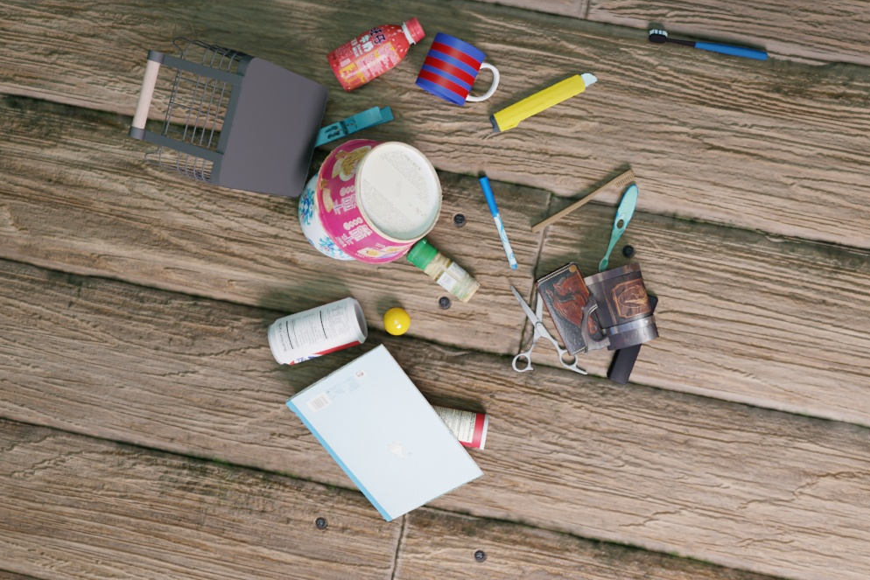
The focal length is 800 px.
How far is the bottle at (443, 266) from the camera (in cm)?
117.0
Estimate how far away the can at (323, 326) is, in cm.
117.7
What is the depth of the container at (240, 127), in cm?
105.8
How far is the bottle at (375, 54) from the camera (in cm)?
113.7
